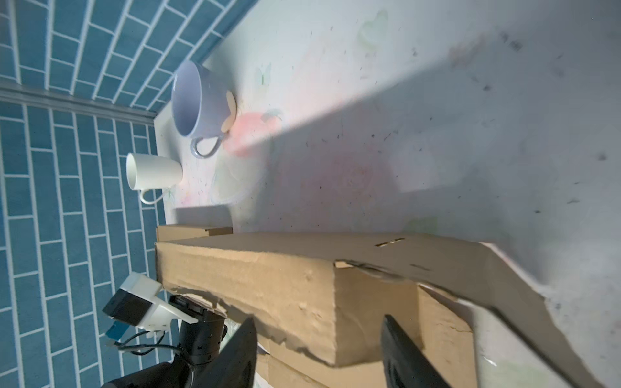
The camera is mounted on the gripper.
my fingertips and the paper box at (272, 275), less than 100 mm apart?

yes

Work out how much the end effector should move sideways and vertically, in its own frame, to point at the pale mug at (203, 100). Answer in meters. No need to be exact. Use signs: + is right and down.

-0.17, -0.07

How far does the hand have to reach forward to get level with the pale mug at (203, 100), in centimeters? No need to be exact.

32

